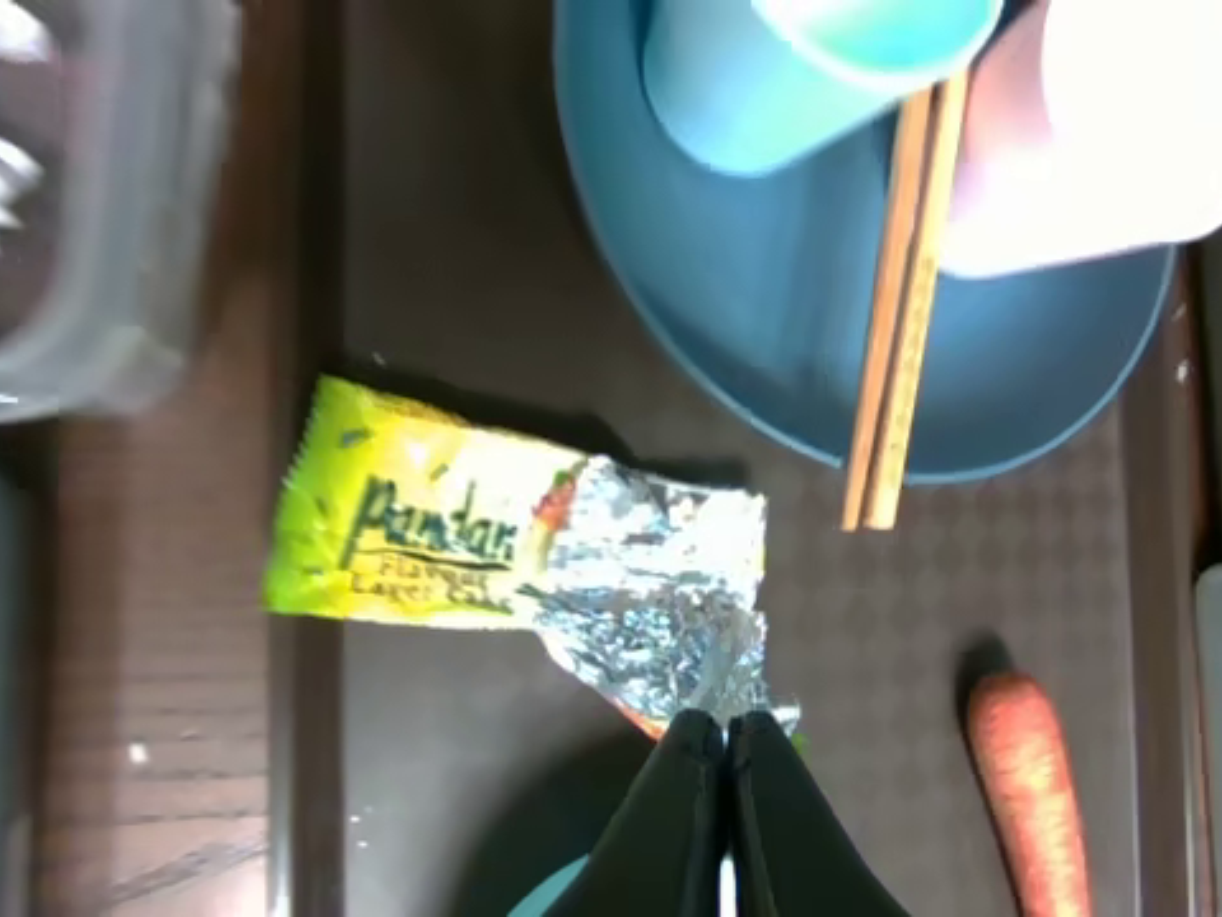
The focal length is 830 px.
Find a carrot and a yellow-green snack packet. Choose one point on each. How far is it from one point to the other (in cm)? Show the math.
Carrot: at (1032, 780), depth ≈ 25.8 cm
Yellow-green snack packet: at (428, 520), depth ≈ 21.3 cm
Difference in the image plane ≈ 19.3 cm
Depth difference = 25.8 − 21.3 = 4.5 cm
Total distance = √(difference in the image plane² + depth difference²) = √(19.3² + 4.5²) = 19.8 cm
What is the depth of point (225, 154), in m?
0.206
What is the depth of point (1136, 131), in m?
0.208
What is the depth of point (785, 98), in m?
0.190
